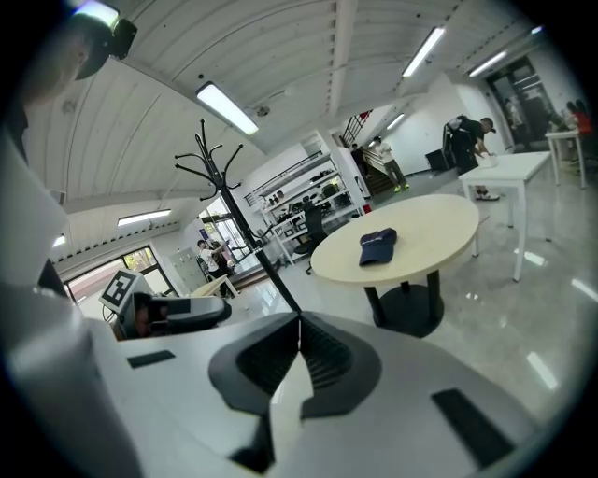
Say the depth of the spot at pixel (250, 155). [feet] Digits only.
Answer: 10.0
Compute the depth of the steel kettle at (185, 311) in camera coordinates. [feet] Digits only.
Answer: no steel kettle in view
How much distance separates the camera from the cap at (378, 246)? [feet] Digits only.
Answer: 1.6
